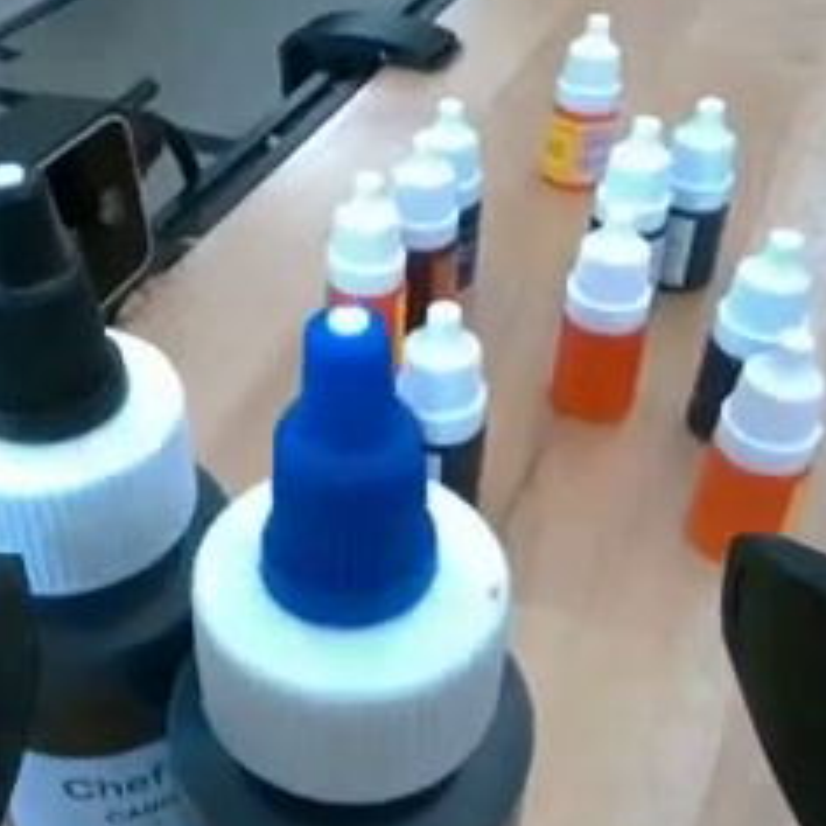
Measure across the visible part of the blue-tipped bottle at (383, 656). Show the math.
Physical size ≈ 2.6 cm
Endpoints: (197, 656), (509, 656)
Size in the image = 509 − 197 = 312 px
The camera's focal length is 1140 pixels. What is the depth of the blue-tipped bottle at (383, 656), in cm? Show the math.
Depth = focal length × physical size ÷ size in the image = 1140 × 2.6 ÷ 312 = 9.5 cm
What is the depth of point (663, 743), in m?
0.189
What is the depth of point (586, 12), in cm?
43.9
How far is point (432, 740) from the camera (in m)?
0.091
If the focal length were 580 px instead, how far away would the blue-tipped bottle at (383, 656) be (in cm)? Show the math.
Depth = focal length × physical size ÷ size in the image = 580 × 2.6 ÷ 312 = 4.8 cm
